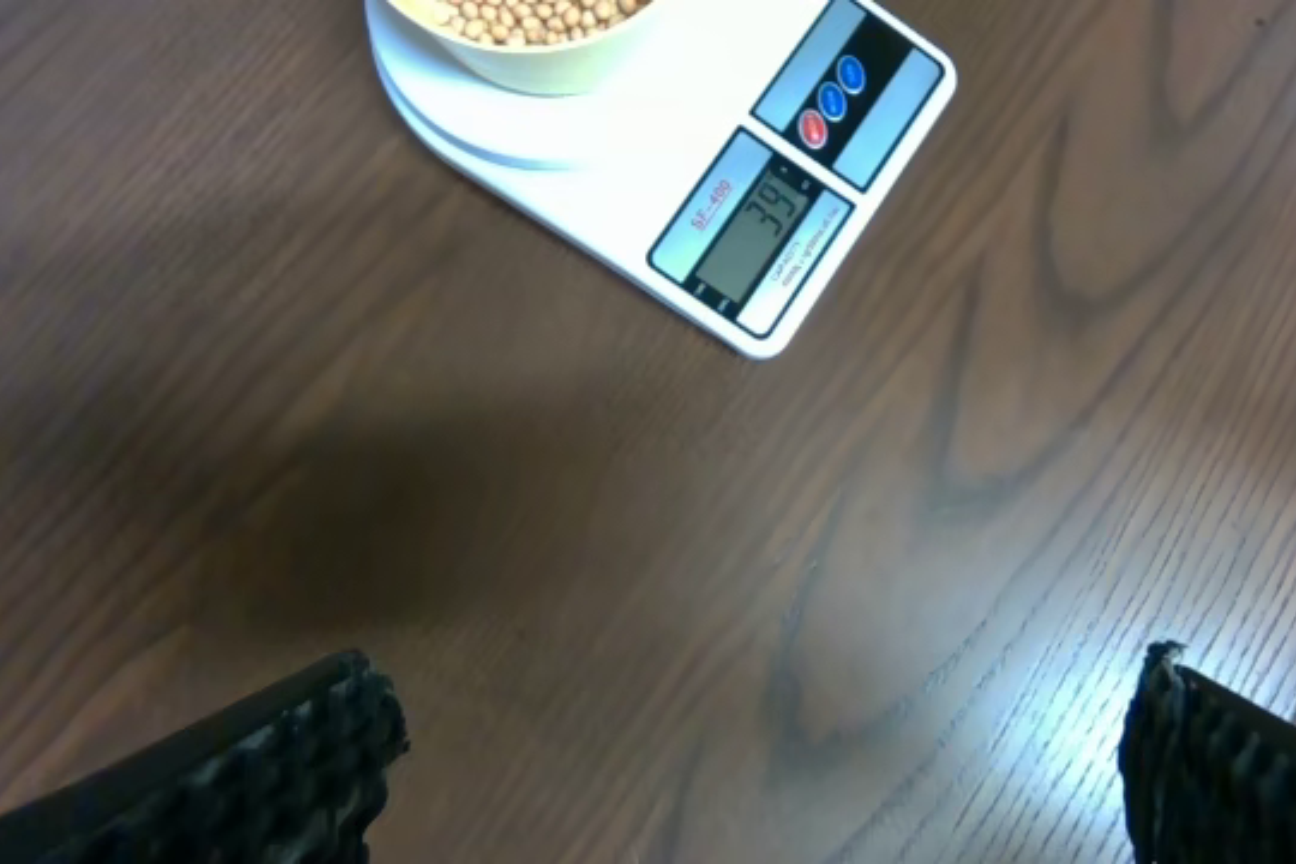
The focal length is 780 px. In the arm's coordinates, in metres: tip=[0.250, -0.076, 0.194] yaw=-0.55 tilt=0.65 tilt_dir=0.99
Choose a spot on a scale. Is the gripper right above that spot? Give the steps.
Scale: pixel (709, 171)
Spot straight below the gripper: (750, 627)
Gap right in the image ≈ -0.018 m
Gap up in the image ≈ 0.172 m
Image right, in the arm's axes = (cos(yaw), sin(yaw)) = (cos(-0.55), sin(-0.55)) = (0.853, -0.523)
Image up, in the arm's axes = (-sin(yaw), cos(yaw)) = (0.523, 0.853)
Move = gap right × image right + gap up × image up = -0.018 × (0.853, -0.523) + 0.172 × (0.523, 0.853) = (0.075, 0.156) m
New position = tip + move = (0.250, -0.076) + (0.075, 0.156) = (0.325, 0.080) m
Distance to move = √(0.075² + 0.156²) = 0.173 m
Lined up (within 0.02 m)? 0.173 ≥ 0.02, so no
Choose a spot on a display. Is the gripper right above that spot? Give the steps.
Display: pixel (774, 207)
Spot straight below the gripper: (750, 627)
Gap right in the image ≈ 0.008 m
Gap up in the image ≈ 0.160 m
Image right, in the arm's axes = (cos(yaw), sin(yaw)) = (cos(-0.55), sin(-0.55)) = (0.853, -0.523)
Image up, in the arm's axes = (-sin(yaw), cos(yaw)) = (0.523, 0.853)
Move = gap right × image right + gap up × image up = 0.008 × (0.853, -0.523) + 0.160 × (0.523, 0.853) = (0.091, 0.132) m
New position = tip + move = (0.250, -0.076) + (0.091, 0.132) = (0.341, 0.056) m
Distance to move = √(0.091² + 0.132²) = 0.160 m
Lined up (within 0.02 m)? 0.160 ≥ 0.02, so no
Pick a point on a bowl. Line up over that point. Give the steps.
Bowl: pixel (546, 70)
Spot straight below the gripper: (750, 627)
Gap right in the image ≈ -0.069 m
Gap up in the image ≈ 0.178 m
Image right, in the arm's axes = (cos(yaw), sin(yaw)) = (cos(-0.55), sin(-0.55)) = (0.853, -0.523)
Image up, in the arm's axes = (-sin(yaw), cos(yaw)) = (0.523, 0.853)
Move = gap right × image right + gap up × image up = -0.069 × (0.853, -0.523) + 0.178 × (0.523, 0.853) = (0.034, 0.188) m
New position = tip + move = (0.250, -0.076) + (0.034, 0.188) = (0.284, 0.112) m
Distance to move = √(0.034² + 0.188²) = 0.191 m
Lined up before moving (within 0.02 m)? 0.191 ≥ 0.02, so no
